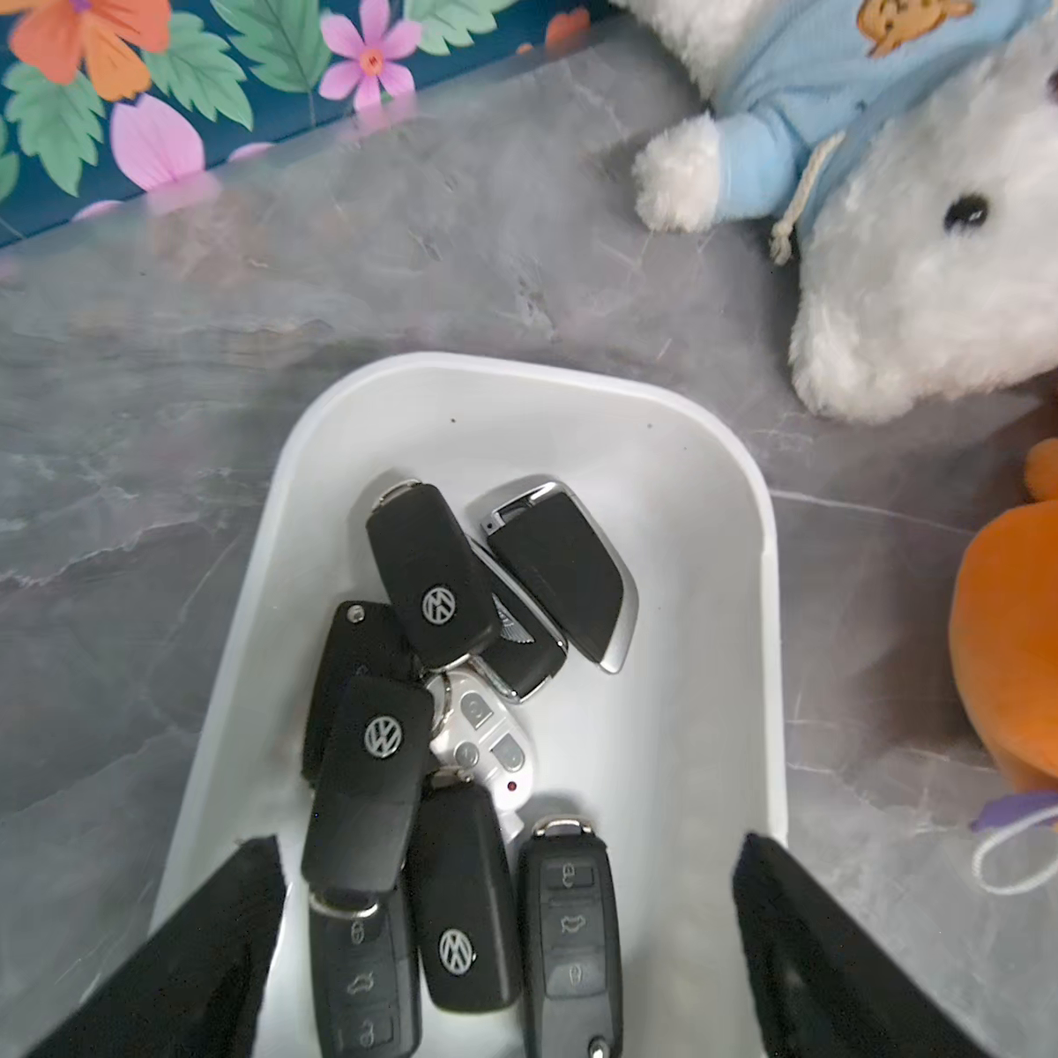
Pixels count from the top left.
> gripper aperture needed for the black Volkswagen-badged car key located at (x=457, y=853)?
(A) 5 cm
(B) 7 cm
(C) 3 cm
(C) 3 cm
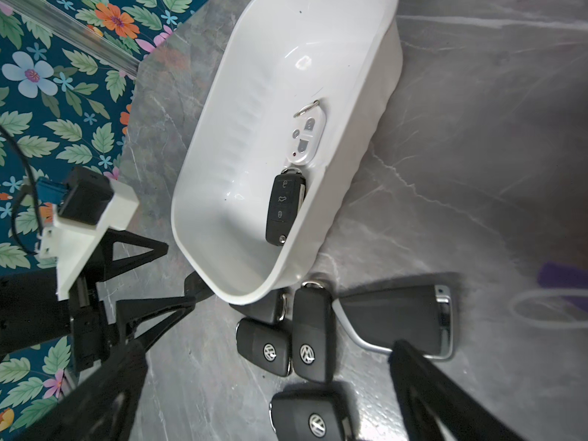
> gripper aperture needed for the black car key located at (x=262, y=342)?
(A) 3 cm
(B) 6 cm
(A) 3 cm
